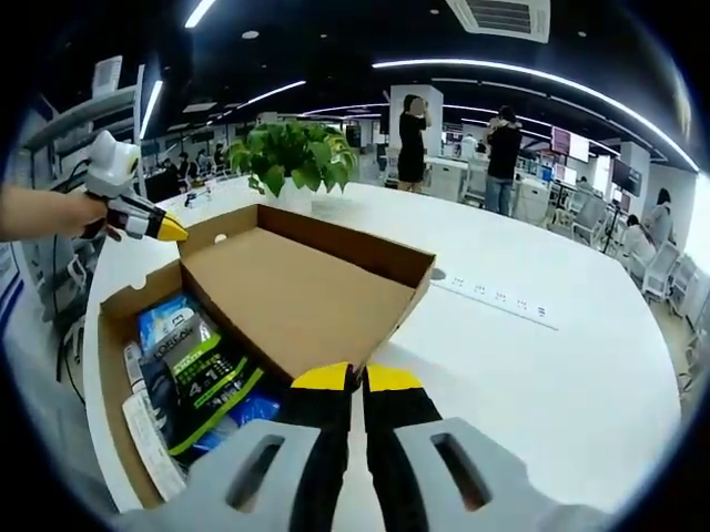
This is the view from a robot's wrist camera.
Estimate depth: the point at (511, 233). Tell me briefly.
Depth: 23.8 inches.
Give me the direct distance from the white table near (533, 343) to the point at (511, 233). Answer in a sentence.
I get 18.7 inches.
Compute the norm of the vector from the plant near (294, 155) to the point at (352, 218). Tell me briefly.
Looks like 9.5 inches.
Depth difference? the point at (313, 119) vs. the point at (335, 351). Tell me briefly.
Approximately 209.8 inches.
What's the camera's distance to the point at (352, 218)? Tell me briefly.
Estimated at 26.0 inches.
